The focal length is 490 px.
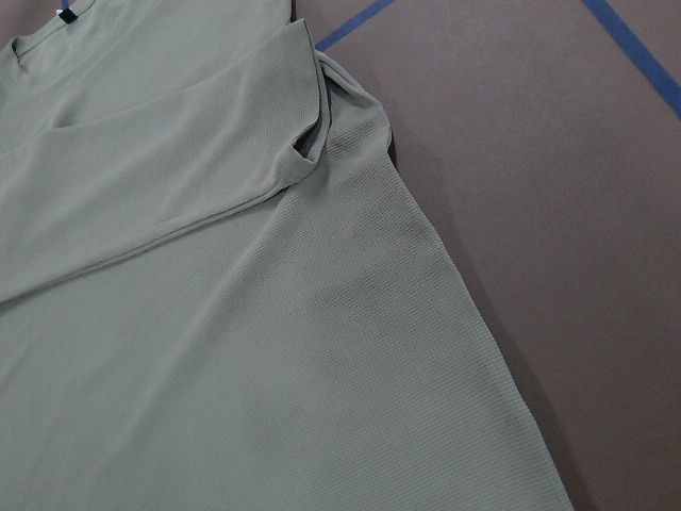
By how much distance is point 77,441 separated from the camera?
14.85 inches

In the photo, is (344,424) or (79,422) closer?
(344,424)

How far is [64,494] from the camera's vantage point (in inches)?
14.55

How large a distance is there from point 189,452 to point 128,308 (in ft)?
0.414

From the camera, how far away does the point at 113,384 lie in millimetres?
375

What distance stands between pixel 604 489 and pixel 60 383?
0.392m

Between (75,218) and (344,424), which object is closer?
(344,424)

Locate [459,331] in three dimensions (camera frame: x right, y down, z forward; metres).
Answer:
(0.065, 0.043, 0.274)

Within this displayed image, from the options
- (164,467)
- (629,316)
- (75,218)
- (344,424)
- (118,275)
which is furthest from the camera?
(75,218)

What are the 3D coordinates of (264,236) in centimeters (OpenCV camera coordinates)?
(-5.4, -1.2, 34.4)

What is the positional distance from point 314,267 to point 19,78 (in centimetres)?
46.1

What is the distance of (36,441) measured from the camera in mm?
396

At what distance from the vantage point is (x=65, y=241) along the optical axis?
43.7 centimetres

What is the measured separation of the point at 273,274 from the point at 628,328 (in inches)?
8.32

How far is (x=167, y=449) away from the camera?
339mm

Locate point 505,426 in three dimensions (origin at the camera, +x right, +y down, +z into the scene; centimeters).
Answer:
(8.3, 8.8, 25.0)

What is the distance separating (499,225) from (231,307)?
0.187m

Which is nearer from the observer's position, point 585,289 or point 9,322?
point 585,289

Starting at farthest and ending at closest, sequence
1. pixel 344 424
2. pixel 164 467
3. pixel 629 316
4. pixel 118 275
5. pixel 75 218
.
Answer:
pixel 75 218 → pixel 118 275 → pixel 164 467 → pixel 344 424 → pixel 629 316

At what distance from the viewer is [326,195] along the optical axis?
33.5cm

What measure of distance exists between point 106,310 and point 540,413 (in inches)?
12.92

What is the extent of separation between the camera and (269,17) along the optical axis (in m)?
0.403

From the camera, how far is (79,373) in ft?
1.292
